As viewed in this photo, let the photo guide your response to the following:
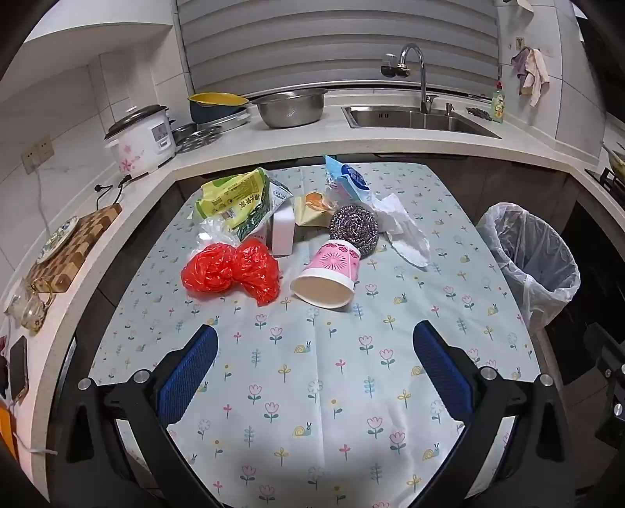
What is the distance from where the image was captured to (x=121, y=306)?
344 mm

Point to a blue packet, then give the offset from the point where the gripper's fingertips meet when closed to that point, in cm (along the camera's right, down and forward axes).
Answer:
[347,177], offset (5.3, -15.1, 22.5)

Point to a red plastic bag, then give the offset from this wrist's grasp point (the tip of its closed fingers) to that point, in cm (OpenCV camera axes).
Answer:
(230, 269), offset (-11.3, -1.3, 18.6)

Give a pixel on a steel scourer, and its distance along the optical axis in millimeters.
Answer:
(355, 230), 337 millimeters

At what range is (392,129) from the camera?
0.62 meters

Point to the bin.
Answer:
[531, 258]

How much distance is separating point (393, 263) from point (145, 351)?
397mm

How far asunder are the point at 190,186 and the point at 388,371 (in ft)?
2.42

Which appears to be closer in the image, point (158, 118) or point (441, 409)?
point (441, 409)

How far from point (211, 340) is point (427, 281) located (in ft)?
0.96

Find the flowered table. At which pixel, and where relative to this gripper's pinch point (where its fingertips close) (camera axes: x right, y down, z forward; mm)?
(312, 371), offset (-1, 94, 112)

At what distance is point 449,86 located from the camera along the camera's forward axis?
34.67 inches

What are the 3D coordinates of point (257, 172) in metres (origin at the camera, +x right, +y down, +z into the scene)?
(-0.107, -0.155, 0.434)

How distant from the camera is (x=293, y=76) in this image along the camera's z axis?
918mm

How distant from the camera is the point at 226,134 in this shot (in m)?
0.83

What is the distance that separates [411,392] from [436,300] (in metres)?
0.13

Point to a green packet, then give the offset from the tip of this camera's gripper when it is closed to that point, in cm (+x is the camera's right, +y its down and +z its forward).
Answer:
[234,199], offset (-15.6, -14.2, 32.2)

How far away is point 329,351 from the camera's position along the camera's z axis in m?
0.26

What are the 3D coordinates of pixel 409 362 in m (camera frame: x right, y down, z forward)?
(0.106, 0.120, 0.232)

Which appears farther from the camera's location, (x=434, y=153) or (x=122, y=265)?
(x=434, y=153)

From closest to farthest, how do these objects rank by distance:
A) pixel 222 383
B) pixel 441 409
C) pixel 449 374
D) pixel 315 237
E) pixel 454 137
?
pixel 449 374
pixel 441 409
pixel 222 383
pixel 315 237
pixel 454 137

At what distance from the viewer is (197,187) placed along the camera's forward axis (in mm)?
680

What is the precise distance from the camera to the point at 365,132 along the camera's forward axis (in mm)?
615
